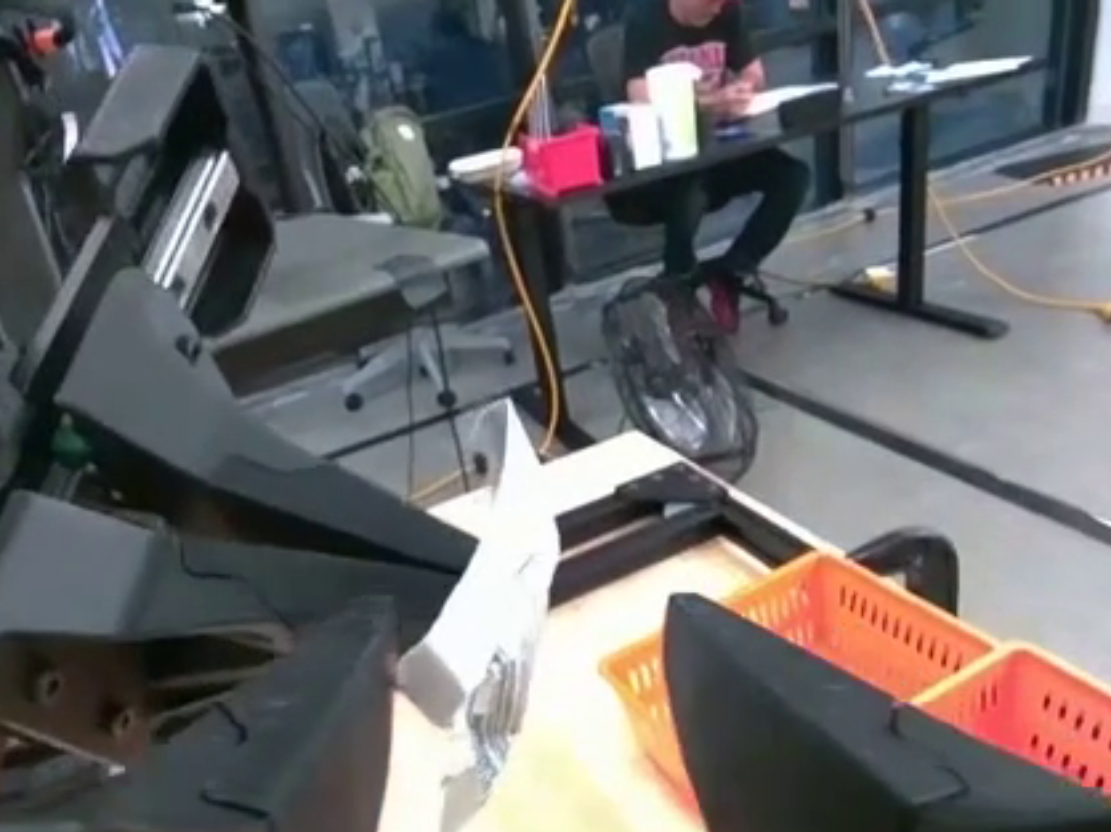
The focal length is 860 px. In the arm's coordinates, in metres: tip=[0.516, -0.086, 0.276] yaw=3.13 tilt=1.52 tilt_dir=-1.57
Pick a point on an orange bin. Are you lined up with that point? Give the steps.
Orange bin: at (1019, 700)
Where the gripper would land, going straight down: (542, 621)
Offset right in the image ≈ 0.188 m
Offset up in the image ≈ 0.217 m (measured in the arm's xy plane; from this camera angle, the point appears below the landing spot)
Image right, in the arm's axes = (cos(yaw), sin(yaw)) = (cos(3.13), sin(3.13)) = (-1.000, 0.012)
Image up, in the arm's axes = (-sin(yaw), cos(yaw)) = (-0.012, -1.000)
Move = offset right × image right + offset up × image up = 0.188 × (-1.000, 0.012) + 0.217 × (-0.012, -1.000) = (-0.191, -0.215) m
Goal = tip + move = (0.516, -0.086) + (-0.191, -0.215) = (0.325, -0.301) m
Distance to move = √((-0.191)² + (-0.215)²) = 0.288 m
Lined up (within 0.02 m)? 0.288 ≥ 0.02, so no
